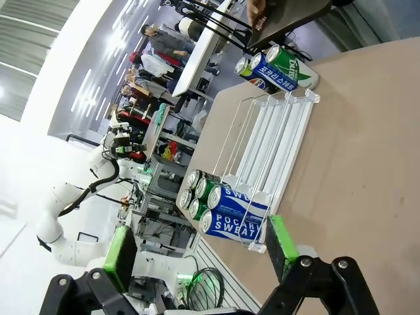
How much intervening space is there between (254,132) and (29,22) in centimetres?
471.2

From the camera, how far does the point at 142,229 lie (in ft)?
10.49

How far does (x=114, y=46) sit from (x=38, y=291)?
4.79 meters

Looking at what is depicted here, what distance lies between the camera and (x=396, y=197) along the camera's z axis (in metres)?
0.27

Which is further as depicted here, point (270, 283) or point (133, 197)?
point (133, 197)

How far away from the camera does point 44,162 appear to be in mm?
3263

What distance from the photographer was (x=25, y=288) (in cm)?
220.5

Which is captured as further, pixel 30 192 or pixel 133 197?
pixel 30 192

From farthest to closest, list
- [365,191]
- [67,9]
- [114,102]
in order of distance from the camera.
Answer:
[114,102], [67,9], [365,191]

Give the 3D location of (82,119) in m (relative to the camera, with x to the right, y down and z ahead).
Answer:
(-2.704, -0.908, 4.489)

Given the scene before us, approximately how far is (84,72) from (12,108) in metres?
1.56

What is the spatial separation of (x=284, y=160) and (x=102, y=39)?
480.6cm

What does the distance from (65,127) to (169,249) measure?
120.85 inches

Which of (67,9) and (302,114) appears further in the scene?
(67,9)

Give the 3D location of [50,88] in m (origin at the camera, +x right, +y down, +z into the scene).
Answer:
(-2.716, -1.263, 3.268)

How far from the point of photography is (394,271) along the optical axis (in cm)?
23.4

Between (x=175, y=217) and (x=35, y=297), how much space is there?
231.5 centimetres

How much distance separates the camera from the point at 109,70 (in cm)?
465.3

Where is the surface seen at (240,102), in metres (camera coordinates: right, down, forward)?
(0.111, -0.222, 0.860)

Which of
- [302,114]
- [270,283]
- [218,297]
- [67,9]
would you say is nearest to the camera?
[270,283]

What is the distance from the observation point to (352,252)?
31.0cm

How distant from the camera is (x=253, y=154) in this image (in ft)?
2.17

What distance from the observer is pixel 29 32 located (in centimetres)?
290.2
